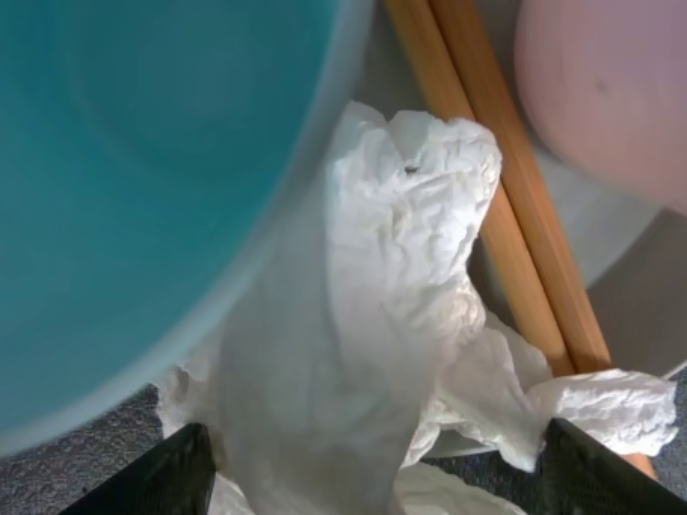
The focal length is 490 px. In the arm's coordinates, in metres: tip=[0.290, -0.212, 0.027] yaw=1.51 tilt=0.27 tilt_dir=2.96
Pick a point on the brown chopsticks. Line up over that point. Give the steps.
Brown chopsticks: at (517, 227)
Going straight down, the gripper lands at: (376, 446)
Offset right in the picture ≈ 0.029 m
Offset up in the picture ≈ 0.041 m
Picture right, in the arm's axes = (cos(yaw), sin(yaw)) = (cos(1.51), sin(1.51)) = (0.061, 0.998)
Picture up, in the arm's axes = (-sin(yaw), cos(yaw)) = (-0.998, 0.061)
Move = offset right × picture right + offset up × picture up = 0.029 × (0.061, 0.998) + 0.041 × (-0.998, 0.061) = (-0.039, 0.031) m
Target = tip + move = (0.290, -0.212) + (-0.039, 0.031) = (0.251, -0.181) m
Length of the move = √((-0.039)² + 0.031²) = 0.050 m
Lined up already (within 0.02 m)? 0.050 ≥ 0.02, so no
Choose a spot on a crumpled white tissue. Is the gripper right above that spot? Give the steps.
Crumpled white tissue: at (367, 319)
Going straight down, the gripper lands at: (376, 446)
Offset right in the picture ≈ -0.002 m
Offset up in the picture ≈ 0.026 m
Picture right, in the arm's axes = (cos(yaw), sin(yaw)) = (cos(1.51), sin(1.51)) = (0.061, 0.998)
Picture up, in the arm's axes = (-sin(yaw), cos(yaw)) = (-0.998, 0.061)
Move = offset right × picture right + offset up × picture up = -0.002 × (0.061, 0.998) + 0.026 × (-0.998, 0.061) = (-0.026, 0.000) m
Target = tip + move = (0.290, -0.212) + (-0.026, 0.000) = (0.264, -0.212) m
Length of the move = √((-0.026)² + 0.000²) = 0.026 m
Lined up (within 0.02 m)? 0.026 ≥ 0.02, so no
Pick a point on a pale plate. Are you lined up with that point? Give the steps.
Pale plate: at (683, 304)
Going straight down, the gripper lands at: (376, 446)
Offset right in the picture ≈ 0.074 m
Offset up in the picture ≈ 0.023 m
Picture right, in the arm's axes = (cos(yaw), sin(yaw)) = (cos(1.51), sin(1.51)) = (0.061, 0.998)
Picture up, in the arm's axes = (-sin(yaw), cos(yaw)) = (-0.998, 0.061)
Move = offset right × picture right + offset up × picture up = 0.074 × (0.061, 0.998) + 0.023 × (-0.998, 0.061) = (-0.018, 0.075) m
Target = tip + move = (0.290, -0.212) + (-0.018, 0.075) = (0.272, -0.137) m
Length of the move = √((-0.018)² + 0.075²) = 0.077 m
Lined up (within 0.02 m)? 0.077 ≥ 0.02, so no
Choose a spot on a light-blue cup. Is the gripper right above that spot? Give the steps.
Light-blue cup: at (65, 198)
Going straight down, the gripper lands at: (376, 446)
Offset right in the picture ≈ -0.071 m
Offset up in the picture ≈ 0.046 m
Picture right, in the arm's axes = (cos(yaw), sin(yaw)) = (cos(1.51), sin(1.51)) = (0.061, 0.998)
Picture up, in the arm's axes = (-sin(yaw), cos(yaw)) = (-0.998, 0.061)
Move = offset right × picture right + offset up × picture up = -0.071 × (0.061, 0.998) + 0.046 × (-0.998, 0.061) = (-0.050, -0.068) m
Target = tip + move = (0.290, -0.212) + (-0.050, -0.068) = (0.240, -0.280) m
Length of the move = √((-0.050)² + (-0.068)²) = 0.084 m
Lined up (within 0.02 m)? 0.084 ≥ 0.02, so no
